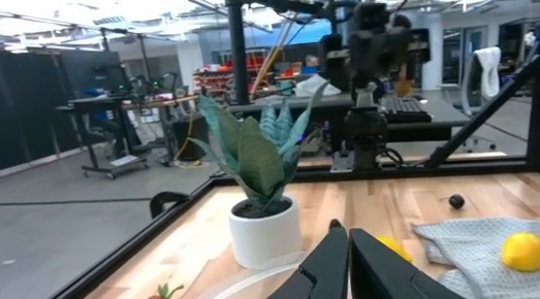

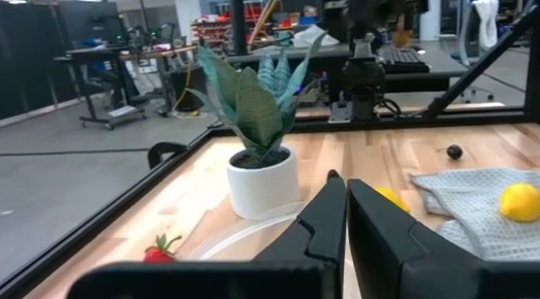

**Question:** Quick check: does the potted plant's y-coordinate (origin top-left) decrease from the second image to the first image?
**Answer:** no

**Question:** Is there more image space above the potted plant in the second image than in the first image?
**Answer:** no

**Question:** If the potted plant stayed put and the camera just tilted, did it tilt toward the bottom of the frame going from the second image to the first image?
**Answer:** no

